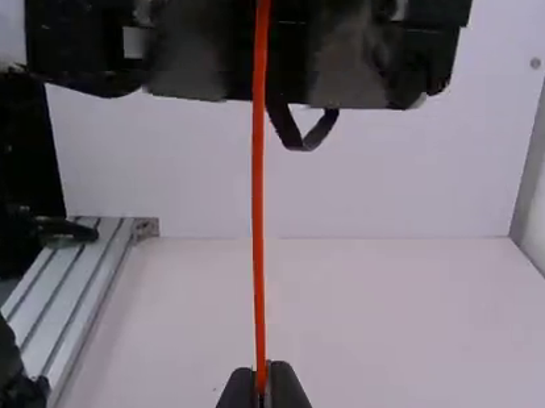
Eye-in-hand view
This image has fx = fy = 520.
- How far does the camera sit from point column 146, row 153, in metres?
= 0.840
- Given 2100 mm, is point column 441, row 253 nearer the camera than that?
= Yes
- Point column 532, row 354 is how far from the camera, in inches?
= 26.0
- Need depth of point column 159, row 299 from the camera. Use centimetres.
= 74.3
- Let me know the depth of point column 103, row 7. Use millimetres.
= 140
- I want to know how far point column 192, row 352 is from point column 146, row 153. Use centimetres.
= 34.8
